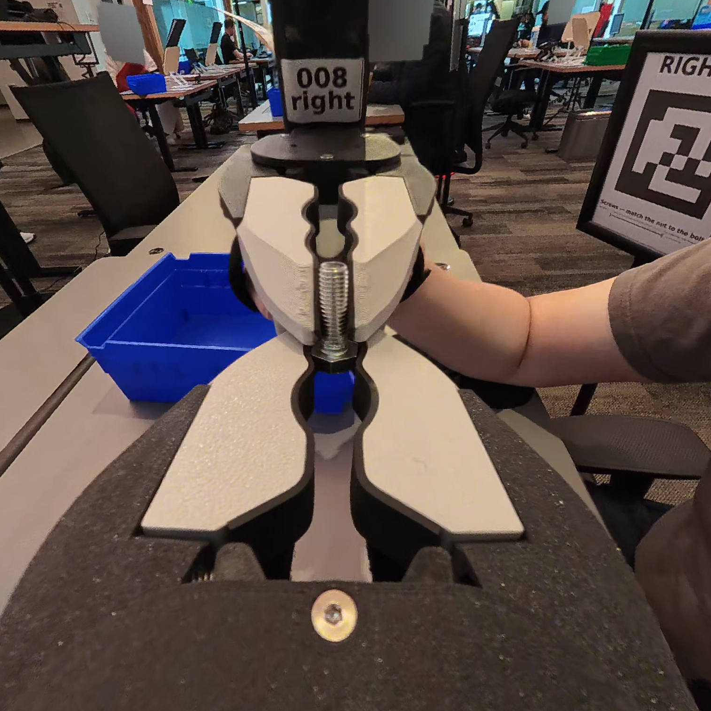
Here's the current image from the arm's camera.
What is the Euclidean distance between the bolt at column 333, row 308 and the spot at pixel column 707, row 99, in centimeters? It comes to 72.9 centimeters.
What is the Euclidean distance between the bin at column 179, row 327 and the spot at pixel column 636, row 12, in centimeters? It comes to 732.5 centimeters.
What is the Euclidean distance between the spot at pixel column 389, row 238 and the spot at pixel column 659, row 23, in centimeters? It comes to 710.2 centimeters.
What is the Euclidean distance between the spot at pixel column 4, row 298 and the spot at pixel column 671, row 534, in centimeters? It comes to 286.5 centimeters.
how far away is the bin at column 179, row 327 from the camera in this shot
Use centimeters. Its depth is about 55.9 centimeters.
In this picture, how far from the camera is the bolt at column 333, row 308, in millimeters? About 105 millimeters.
